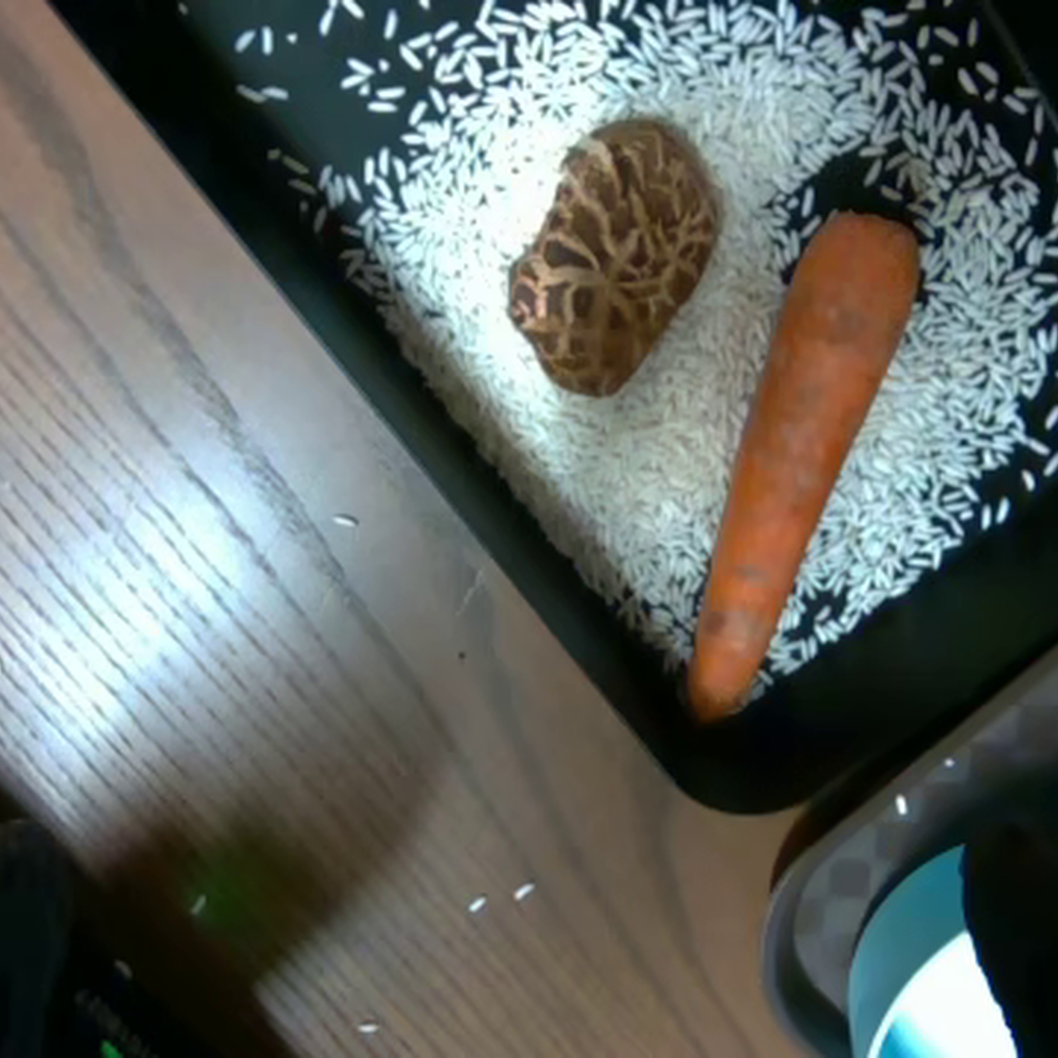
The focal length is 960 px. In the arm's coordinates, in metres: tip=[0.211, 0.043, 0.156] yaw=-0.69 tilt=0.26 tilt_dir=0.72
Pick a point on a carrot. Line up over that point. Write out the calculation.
Carrot: at (853, 283)
Where the gripper would land: (490, 536)
Offset right in the picture ≈ 0.083 m
Offset up in the picture ≈ 0.065 m
Picture right, in the arm's axes = (cos(yaw), sin(yaw)) = (cos(-0.69), sin(-0.69)) = (0.771, -0.637)
Picture up, in the arm's axes = (-sin(yaw), cos(yaw)) = (0.637, 0.771)
Move = offset right · picture right + offset up · picture up = 0.083 · (0.771, -0.637) + 0.065 · (0.637, 0.771) = (0.105, -0.003) m
Goal = tip + move = (0.211, 0.043) + (0.105, -0.003) = (0.316, 0.040) m
Distance to move = √(0.105² + (-0.003)²) = 0.105 m
Lined up before the move (within 0.02 m)? 0.105 ≥ 0.02, so no
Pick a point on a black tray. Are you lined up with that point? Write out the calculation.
Black tray: at (847, 718)
Where the gripper would land: (490, 536)
Offset right in the picture ≈ 0.098 m
Offset up in the picture ≈ -0.050 m
Picture right, in the arm's axes = (cos(yaw), sin(yaw)) = (cos(-0.69), sin(-0.69)) = (0.771, -0.637)
Picture up, in the arm's axes = (-sin(yaw), cos(yaw)) = (0.637, 0.771)
Move = offset right · picture right + offset up · picture up = 0.098 · (0.771, -0.637) + (-0.050) · (0.637, 0.771) = (0.044, -0.101) m
Goal = tip + move = (0.211, 0.043) + (0.044, -0.101) = (0.255, -0.058) m
Distance to move = √(0.044² + (-0.101)²) = 0.110 m
Lined up (within 0.02 m)? 0.110 ≥ 0.02, so no
